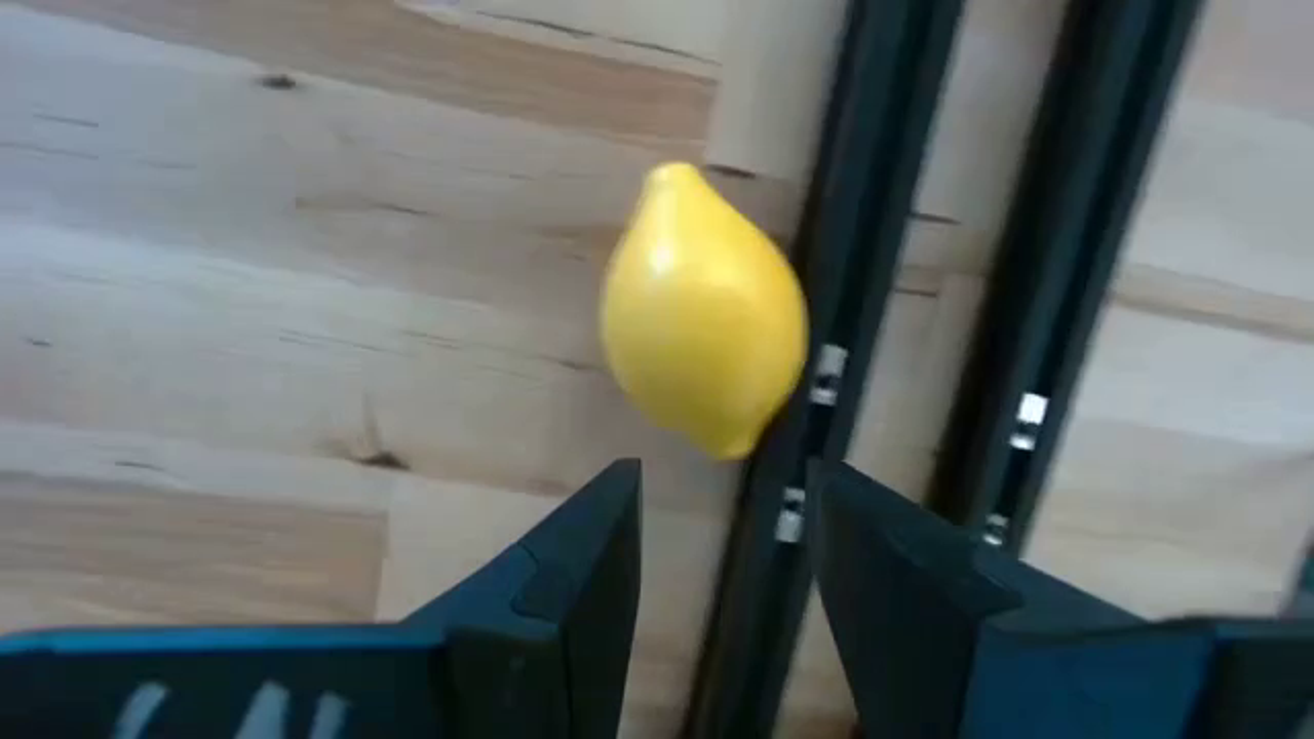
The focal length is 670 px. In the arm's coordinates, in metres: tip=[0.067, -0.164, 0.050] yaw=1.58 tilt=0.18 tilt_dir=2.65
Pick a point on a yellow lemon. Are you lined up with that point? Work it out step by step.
Yellow lemon: pixel (705, 308)
Going straight down, the gripper lands at: (699, 426)
Offset right in the image ~ 0.000 m
Offset up in the image ~ 0.026 m
Image right, in the arm's axes = (cos(yaw), sin(yaw)) = (cos(1.58), sin(1.58)) = (-0.009, 1.000)
Image up, in the arm's axes = (-sin(yaw), cos(yaw)) = (-1.000, -0.009)
Move = offset right * image right + offset up * image up = 0.000 * (-0.009, 1.000) + 0.026 * (-1.000, -0.009) = (-0.026, 0.000) m
Goal = tip + move = (0.067, -0.164) + (-0.026, 0.000) = (0.041, -0.164) m
Distance to move = sqrt((-0.026)**2 + 0.000**2) = 0.026 m
Lined up (within 0.02 m)? 0.026 >= 0.02, so no
